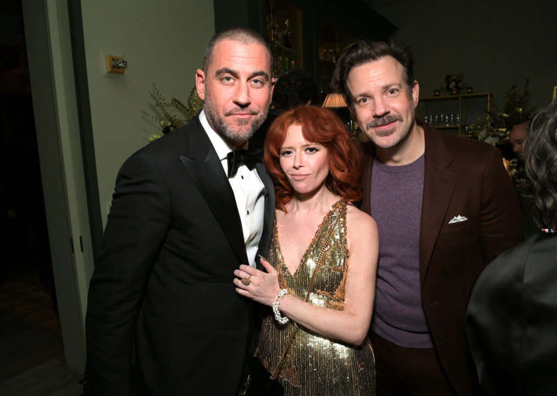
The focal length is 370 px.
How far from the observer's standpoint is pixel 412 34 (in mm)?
6602

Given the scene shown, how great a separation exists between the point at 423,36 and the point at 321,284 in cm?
649

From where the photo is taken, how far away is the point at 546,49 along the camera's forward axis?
573 cm

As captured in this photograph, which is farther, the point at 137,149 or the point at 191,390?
the point at 137,149

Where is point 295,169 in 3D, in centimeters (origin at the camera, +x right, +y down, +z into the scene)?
(6, -10, 138)

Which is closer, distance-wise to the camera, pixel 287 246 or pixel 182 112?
pixel 287 246

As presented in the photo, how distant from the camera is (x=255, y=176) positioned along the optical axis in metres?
1.52

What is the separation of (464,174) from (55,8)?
8.20 feet

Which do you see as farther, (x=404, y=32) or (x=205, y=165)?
(x=404, y=32)

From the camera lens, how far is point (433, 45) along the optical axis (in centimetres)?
647

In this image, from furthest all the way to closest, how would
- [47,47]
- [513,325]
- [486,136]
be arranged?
[486,136] → [47,47] → [513,325]

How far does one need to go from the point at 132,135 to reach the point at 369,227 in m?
1.92

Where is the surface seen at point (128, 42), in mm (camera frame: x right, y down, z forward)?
(-1027, -1066, 2564)

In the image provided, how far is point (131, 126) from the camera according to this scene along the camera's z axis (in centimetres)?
260

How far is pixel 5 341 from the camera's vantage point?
11.1ft

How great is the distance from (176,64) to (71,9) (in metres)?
0.84

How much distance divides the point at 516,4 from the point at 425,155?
6.04 meters

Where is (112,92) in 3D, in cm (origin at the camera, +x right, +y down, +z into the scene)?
(-109, -69, 245)

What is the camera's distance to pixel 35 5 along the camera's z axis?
2314 millimetres

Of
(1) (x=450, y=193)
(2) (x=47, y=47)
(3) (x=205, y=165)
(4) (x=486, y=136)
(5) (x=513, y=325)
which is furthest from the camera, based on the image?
(4) (x=486, y=136)

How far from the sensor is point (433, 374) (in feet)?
4.88

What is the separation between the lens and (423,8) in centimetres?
647

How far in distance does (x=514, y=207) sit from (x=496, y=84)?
18.5ft
